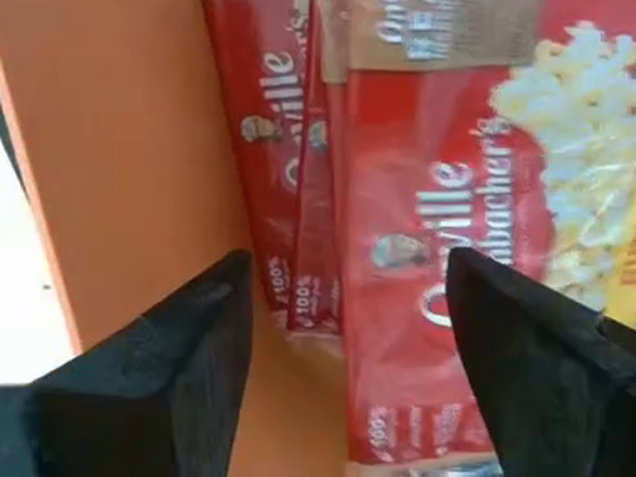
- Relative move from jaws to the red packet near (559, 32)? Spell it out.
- right by five centimetres, up by four centimetres, forward by four centimetres
